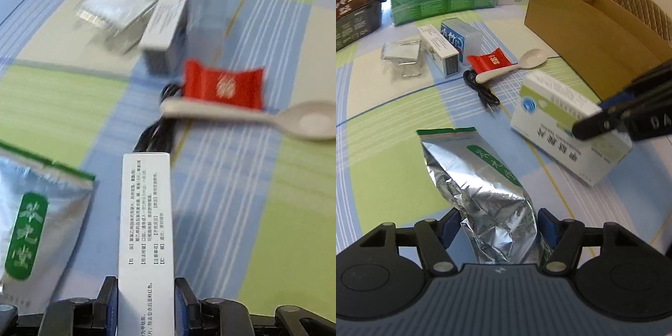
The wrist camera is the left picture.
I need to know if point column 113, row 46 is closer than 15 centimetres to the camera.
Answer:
no
